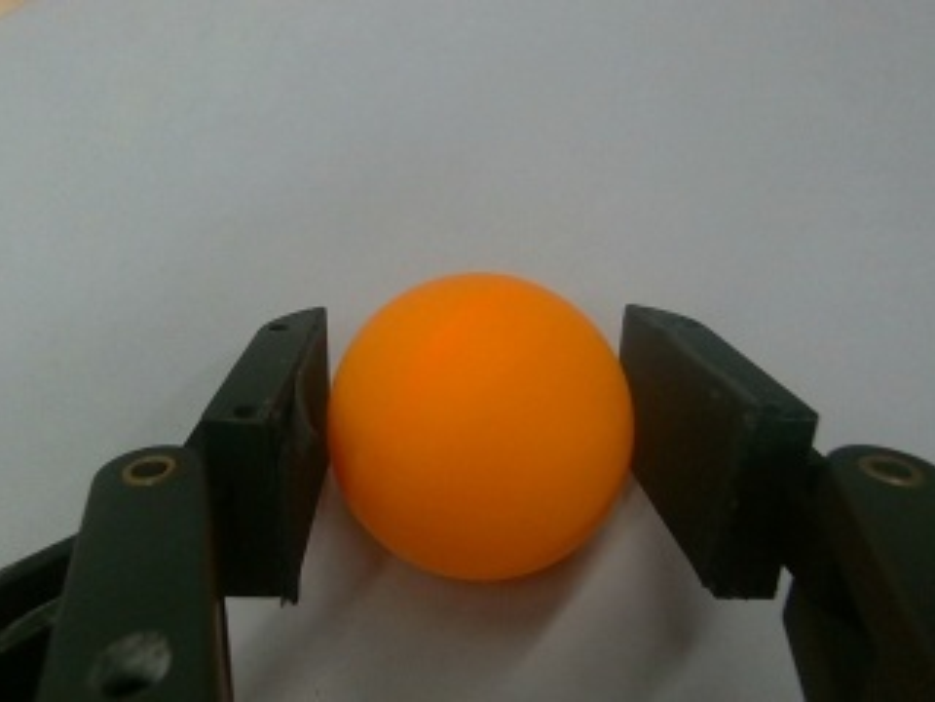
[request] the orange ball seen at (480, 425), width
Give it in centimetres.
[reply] 4.0 cm, roughly.
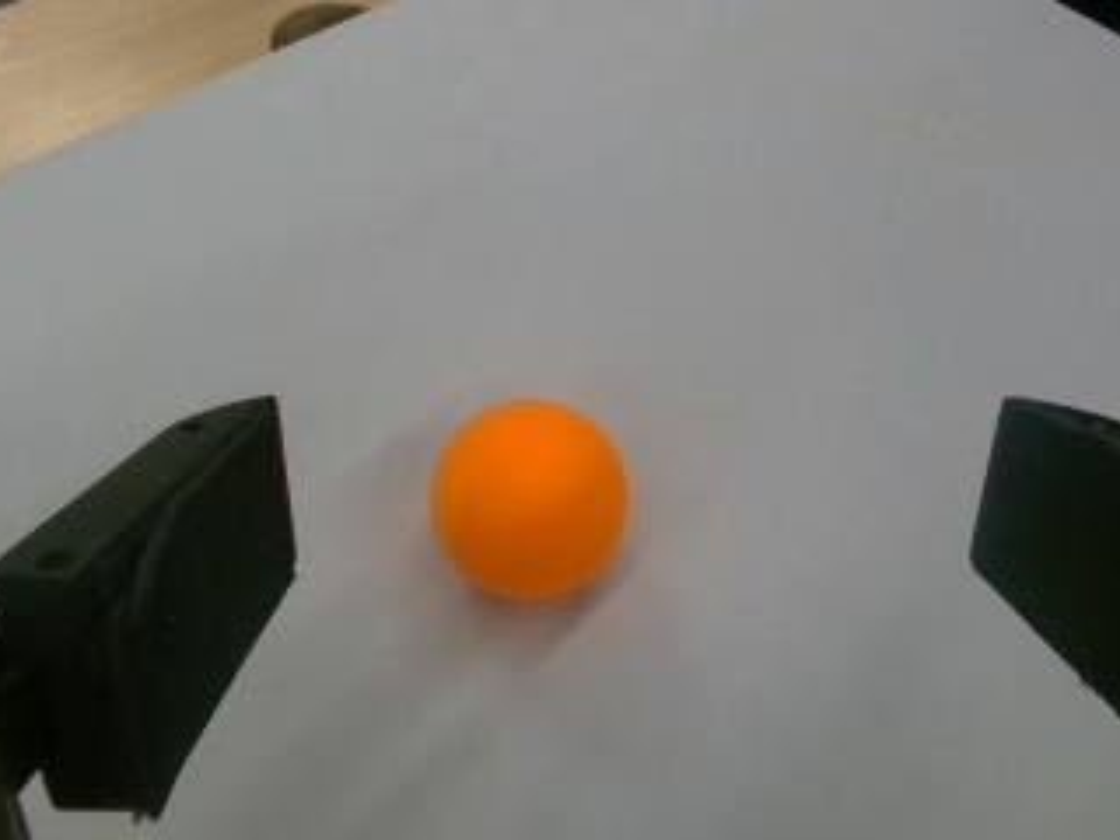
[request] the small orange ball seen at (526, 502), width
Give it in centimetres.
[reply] 3.8 cm, roughly.
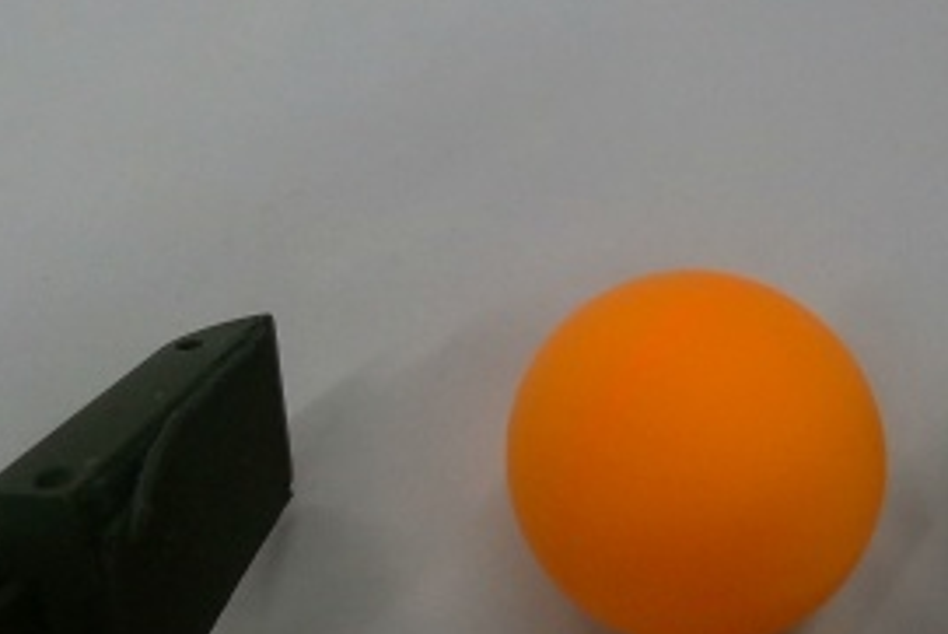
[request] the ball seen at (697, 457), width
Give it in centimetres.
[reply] 4.0 cm, roughly.
